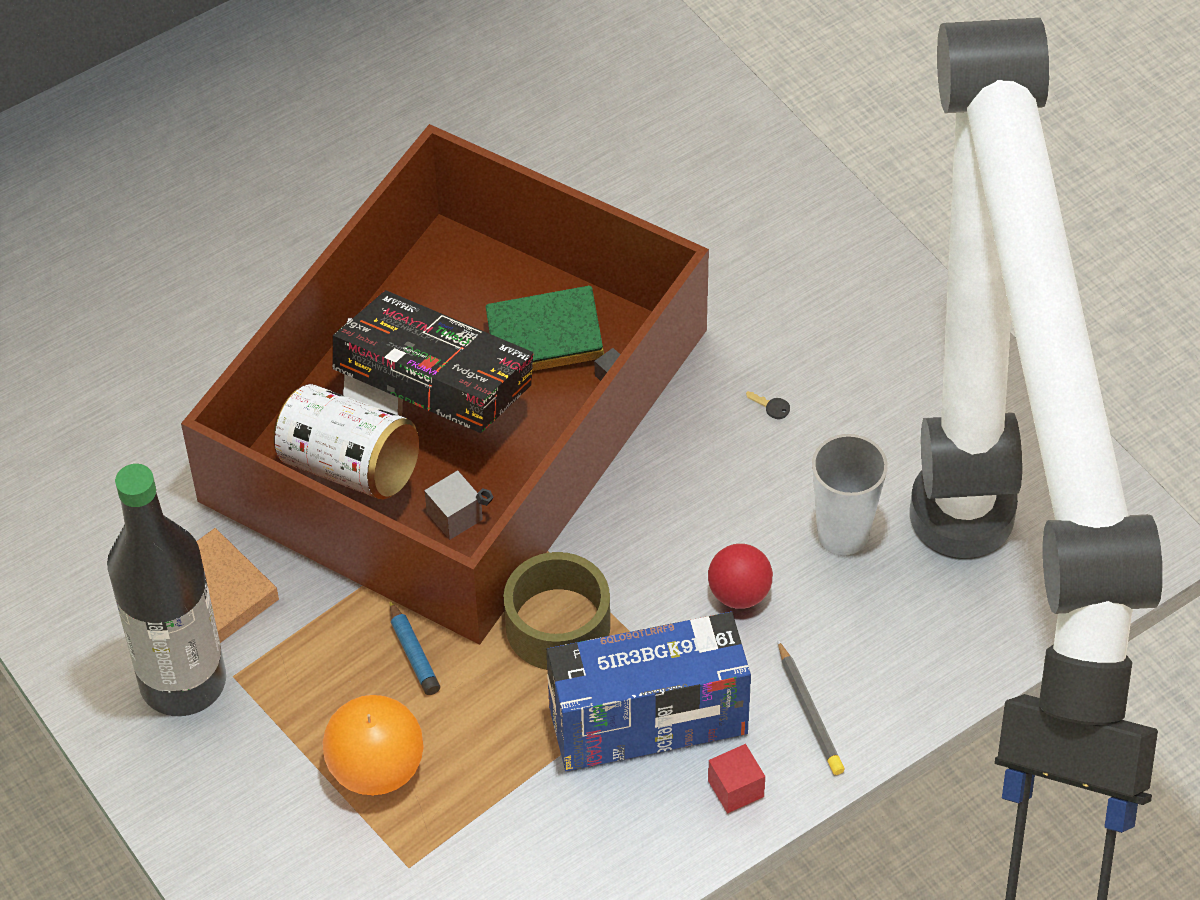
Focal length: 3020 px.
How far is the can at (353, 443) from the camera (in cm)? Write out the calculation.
Physical span ≈ 12.6 cm
Opposite edges: (278, 415), (414, 466)
Span in the image = √((414 - 278)² + (466 - 415)²) = 145 px
Distance from the camera = focal length × physical span / span in the image = 3020 × 12.6 / 145 = 262.4 cm
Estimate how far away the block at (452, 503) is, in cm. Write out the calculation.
Physical span ≈ 4.9 cm
Opposite edges: (439, 481), (467, 528)
Span in the image = √((467 - 439)² + (528 - 481)²) = 55 px
Distance from the camera = focal length × physical span / span in the image = 3020 × 4.9 / 55 = 269.1 cm
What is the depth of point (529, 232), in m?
2.843
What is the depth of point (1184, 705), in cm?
343.9
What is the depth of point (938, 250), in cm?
383.1
